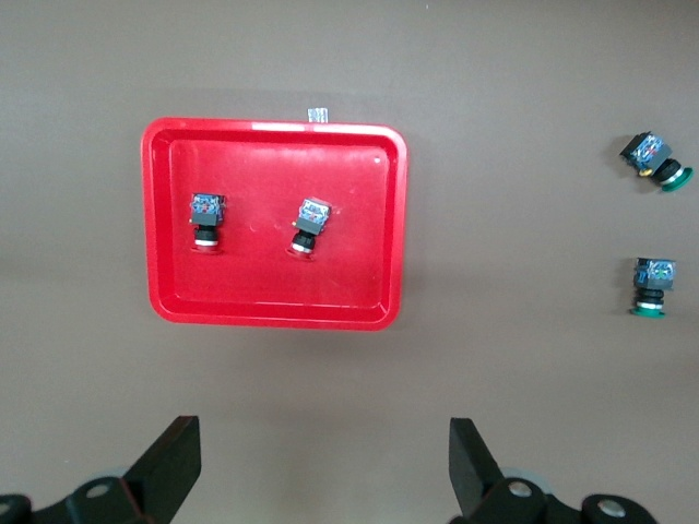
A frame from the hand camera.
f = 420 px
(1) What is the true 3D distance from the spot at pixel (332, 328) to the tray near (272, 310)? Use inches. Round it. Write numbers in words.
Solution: Three inches.
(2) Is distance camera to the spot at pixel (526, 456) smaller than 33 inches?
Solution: Yes.
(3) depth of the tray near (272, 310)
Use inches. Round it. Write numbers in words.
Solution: Twenty-three inches.
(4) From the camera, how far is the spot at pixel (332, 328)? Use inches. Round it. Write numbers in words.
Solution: Twenty-two inches.
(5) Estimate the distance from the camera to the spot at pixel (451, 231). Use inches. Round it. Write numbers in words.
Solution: Twenty-two inches.
